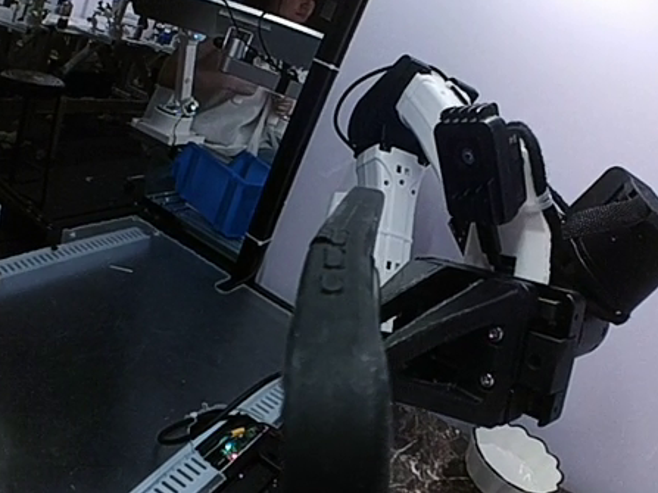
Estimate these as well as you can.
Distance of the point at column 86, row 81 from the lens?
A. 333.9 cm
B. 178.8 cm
A

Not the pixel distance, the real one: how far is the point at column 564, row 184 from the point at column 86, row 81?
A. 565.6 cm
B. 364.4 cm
B

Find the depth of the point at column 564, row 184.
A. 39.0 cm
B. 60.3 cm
B

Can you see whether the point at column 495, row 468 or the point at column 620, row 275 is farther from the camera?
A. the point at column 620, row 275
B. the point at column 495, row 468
B

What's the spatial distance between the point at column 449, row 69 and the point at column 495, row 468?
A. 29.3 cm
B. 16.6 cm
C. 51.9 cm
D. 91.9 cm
C

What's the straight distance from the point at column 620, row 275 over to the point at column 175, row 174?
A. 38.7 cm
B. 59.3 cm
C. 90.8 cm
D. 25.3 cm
C

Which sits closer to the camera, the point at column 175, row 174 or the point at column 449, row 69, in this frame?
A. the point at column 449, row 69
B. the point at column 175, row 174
A

